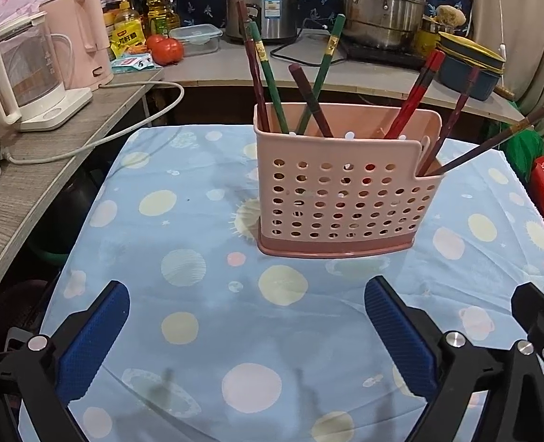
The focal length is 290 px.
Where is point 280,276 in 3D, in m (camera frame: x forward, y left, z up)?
(0.291, -0.009, -0.057)

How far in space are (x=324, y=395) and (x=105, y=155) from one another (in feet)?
1.882

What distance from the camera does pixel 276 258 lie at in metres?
0.307

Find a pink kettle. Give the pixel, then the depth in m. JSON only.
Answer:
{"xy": [79, 36], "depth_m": 0.400}

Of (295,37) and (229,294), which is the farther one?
(295,37)

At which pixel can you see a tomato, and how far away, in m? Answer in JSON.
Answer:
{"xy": [166, 50], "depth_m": 0.631}

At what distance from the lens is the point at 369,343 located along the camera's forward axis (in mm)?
242

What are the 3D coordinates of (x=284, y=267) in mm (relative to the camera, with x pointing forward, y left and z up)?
(299, -13, -49)

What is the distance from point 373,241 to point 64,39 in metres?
0.652

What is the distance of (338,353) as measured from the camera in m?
0.237

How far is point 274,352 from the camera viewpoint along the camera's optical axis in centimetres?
23.7

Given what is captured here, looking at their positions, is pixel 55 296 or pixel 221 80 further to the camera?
pixel 221 80

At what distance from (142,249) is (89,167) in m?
0.371

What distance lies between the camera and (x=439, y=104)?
0.582 metres

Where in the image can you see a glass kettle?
(28,78)

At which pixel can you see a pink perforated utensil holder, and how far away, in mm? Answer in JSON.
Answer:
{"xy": [343, 196], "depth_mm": 250}

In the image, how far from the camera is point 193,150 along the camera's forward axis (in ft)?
1.457

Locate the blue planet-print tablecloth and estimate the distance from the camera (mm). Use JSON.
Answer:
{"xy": [235, 342], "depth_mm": 242}

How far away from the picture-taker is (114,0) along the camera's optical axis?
0.693 metres

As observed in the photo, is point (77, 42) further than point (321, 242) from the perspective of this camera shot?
Yes

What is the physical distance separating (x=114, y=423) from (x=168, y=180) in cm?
32.1

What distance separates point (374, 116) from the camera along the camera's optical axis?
257 mm
